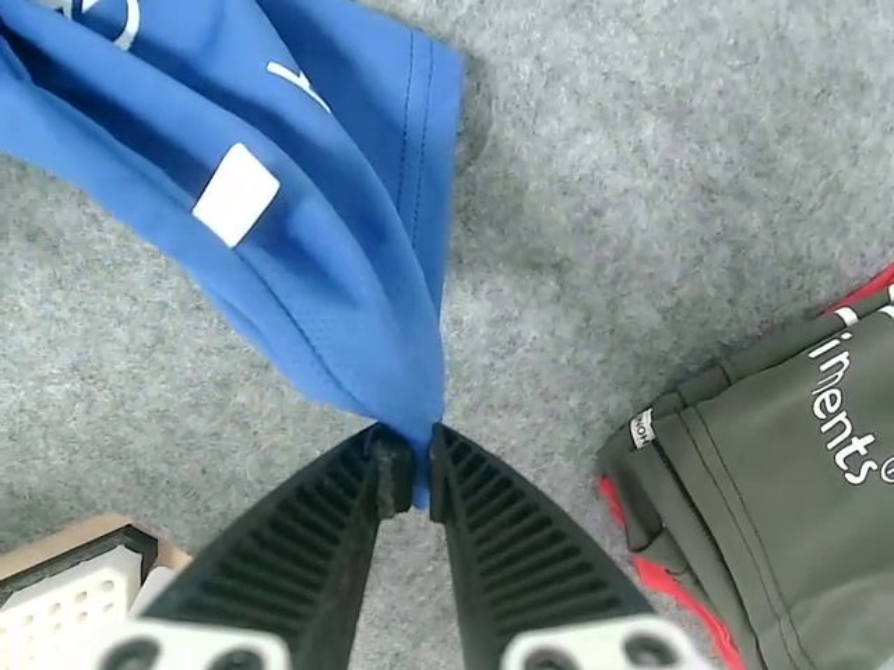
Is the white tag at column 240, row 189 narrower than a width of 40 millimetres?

Yes

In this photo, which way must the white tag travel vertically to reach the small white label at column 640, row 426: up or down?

down

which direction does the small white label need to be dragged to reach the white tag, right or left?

left

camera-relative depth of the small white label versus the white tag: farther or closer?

farther

